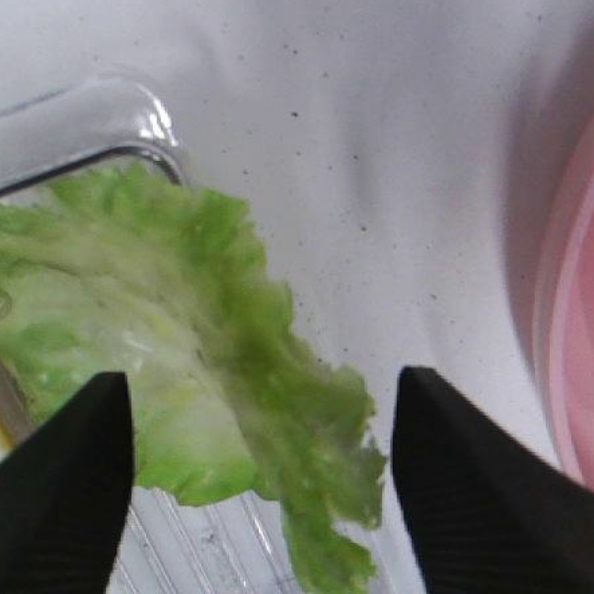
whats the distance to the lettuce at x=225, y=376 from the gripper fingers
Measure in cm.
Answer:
1.1 cm
